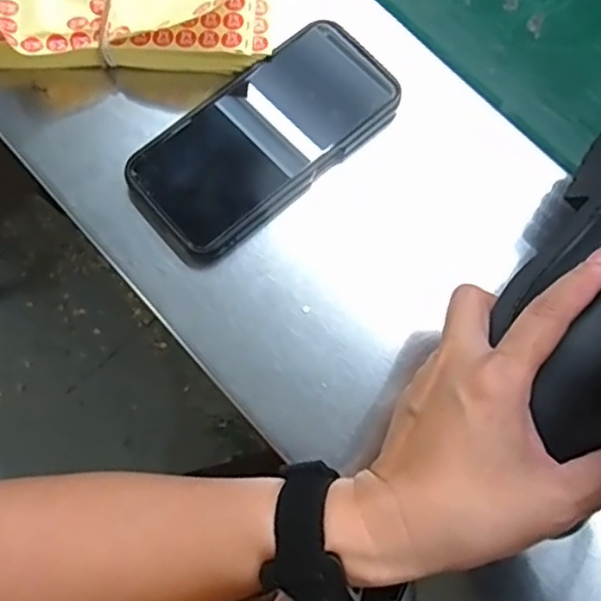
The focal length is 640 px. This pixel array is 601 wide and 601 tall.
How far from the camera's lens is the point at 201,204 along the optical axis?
1.212ft

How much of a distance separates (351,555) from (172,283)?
182 mm

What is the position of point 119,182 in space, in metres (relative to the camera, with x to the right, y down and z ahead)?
(-0.111, -0.072, 0.384)

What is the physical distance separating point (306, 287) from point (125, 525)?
161 mm

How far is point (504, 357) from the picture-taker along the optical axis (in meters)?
0.272

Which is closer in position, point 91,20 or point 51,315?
point 91,20

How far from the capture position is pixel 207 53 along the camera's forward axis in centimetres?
38.4

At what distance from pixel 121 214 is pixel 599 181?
0.269 metres

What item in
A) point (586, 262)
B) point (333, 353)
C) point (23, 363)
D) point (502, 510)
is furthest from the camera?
point (23, 363)

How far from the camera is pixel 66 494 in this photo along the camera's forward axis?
11.82 inches

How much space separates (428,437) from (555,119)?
10.14 inches

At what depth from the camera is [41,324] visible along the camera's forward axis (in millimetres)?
1157

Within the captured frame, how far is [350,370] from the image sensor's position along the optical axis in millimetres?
358

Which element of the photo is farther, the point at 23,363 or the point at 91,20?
the point at 23,363

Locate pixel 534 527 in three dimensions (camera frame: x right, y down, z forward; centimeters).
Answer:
(9.3, 9.0, 25.7)

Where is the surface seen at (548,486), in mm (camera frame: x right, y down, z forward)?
(100, 75, 261)

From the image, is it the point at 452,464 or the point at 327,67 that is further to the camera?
the point at 327,67

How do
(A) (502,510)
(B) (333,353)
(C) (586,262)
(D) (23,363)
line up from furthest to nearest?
(D) (23,363) → (B) (333,353) → (C) (586,262) → (A) (502,510)

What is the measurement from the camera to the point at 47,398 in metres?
1.129

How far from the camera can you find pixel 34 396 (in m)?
1.126

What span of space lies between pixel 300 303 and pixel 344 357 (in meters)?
0.041

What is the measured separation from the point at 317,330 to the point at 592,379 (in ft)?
0.477

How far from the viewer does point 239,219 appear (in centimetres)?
36.7
